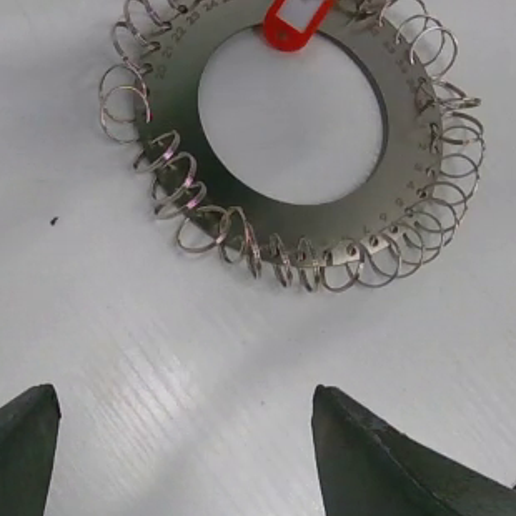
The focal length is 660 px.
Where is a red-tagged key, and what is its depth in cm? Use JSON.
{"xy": [295, 17], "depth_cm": 28.1}
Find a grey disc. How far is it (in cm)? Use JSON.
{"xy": [377, 203], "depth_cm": 27.8}
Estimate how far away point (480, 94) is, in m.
0.30
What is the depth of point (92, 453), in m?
0.23
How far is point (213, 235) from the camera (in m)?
0.26
